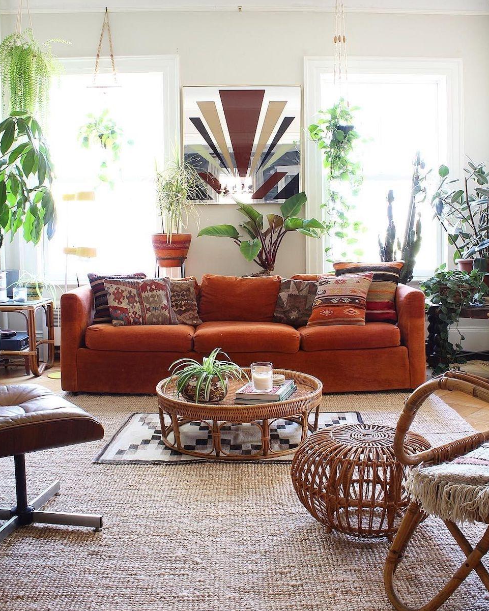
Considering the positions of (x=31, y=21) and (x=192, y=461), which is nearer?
(x=192, y=461)

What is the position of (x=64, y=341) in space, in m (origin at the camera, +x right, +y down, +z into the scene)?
(-1.18, 0.24, 4.17)

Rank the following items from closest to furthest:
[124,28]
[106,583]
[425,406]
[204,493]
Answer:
[106,583], [204,493], [425,406], [124,28]

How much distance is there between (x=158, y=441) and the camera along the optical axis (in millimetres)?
3287

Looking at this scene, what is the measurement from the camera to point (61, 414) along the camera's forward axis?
7.10 ft

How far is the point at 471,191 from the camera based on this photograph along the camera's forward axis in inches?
215

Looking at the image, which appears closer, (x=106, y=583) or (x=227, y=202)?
(x=106, y=583)

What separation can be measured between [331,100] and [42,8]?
2527mm

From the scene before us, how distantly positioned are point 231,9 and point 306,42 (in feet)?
2.20

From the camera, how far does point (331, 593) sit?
1887 mm

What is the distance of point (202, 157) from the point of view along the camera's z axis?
17.5ft

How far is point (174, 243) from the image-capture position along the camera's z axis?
200 inches

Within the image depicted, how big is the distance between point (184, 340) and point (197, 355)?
0.44 feet

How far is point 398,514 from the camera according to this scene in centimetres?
219

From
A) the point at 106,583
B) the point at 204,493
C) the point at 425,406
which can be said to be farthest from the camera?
the point at 425,406

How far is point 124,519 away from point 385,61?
4398 mm

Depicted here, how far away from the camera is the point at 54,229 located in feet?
15.9

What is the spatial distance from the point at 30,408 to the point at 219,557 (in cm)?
87

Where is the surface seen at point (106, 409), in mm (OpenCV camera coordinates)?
(-848, 636, 3875)

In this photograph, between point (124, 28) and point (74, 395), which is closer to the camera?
point (74, 395)

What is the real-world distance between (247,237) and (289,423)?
2.23 metres

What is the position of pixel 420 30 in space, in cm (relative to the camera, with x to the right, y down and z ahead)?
(148, -231, 532)

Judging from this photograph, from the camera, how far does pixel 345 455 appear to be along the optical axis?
7.19 feet
